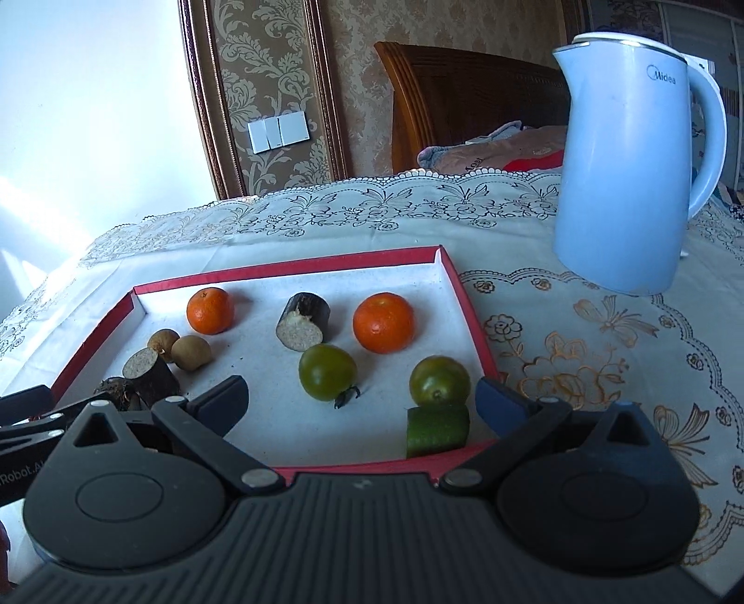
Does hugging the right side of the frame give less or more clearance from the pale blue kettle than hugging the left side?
less
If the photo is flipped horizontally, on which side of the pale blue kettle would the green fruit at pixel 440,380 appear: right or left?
right
